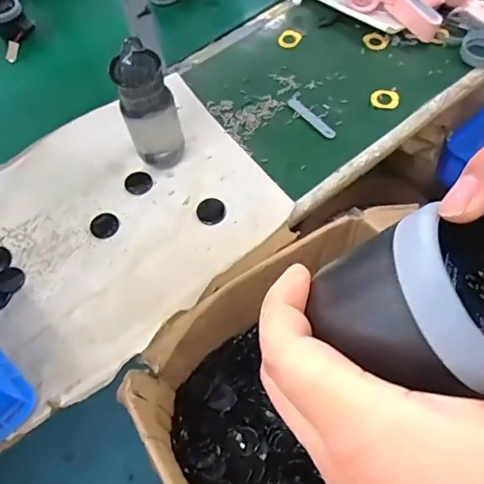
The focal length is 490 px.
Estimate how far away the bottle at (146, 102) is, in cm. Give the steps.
Opposite edges: (126, 38), (169, 167)
Physical size ≈ 17.1 cm
Size in the image = √((169 - 126)² + (167 - 38)²) = 136 px
Depth = focal length · physical size / size in the image = 490 · 17.1 / 136 = 61.6 cm
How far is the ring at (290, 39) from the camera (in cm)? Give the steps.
Opposite edges: (278, 38), (302, 38)
Physical size ≈ 4.0 cm
Size in the image = 302 - 278 = 24 px
Depth = focal length · physical size / size in the image = 490 · 4.0 / 24 = 81.7 cm
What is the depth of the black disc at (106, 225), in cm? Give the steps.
Opposite edges: (89, 226), (119, 225)
Physical size ≈ 3.9 cm
Size in the image = √((119 - 89)² + (226 - 225)²) = 30 px
Depth = focal length · physical size / size in the image = 490 · 3.9 / 30 = 63.7 cm
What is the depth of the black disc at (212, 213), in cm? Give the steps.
Opposite edges: (196, 211), (225, 211)
Physical size ≈ 3.9 cm
Size in the image = 225 - 196 = 29 px
Depth = focal length · physical size / size in the image = 490 · 3.9 / 29 = 65.9 cm
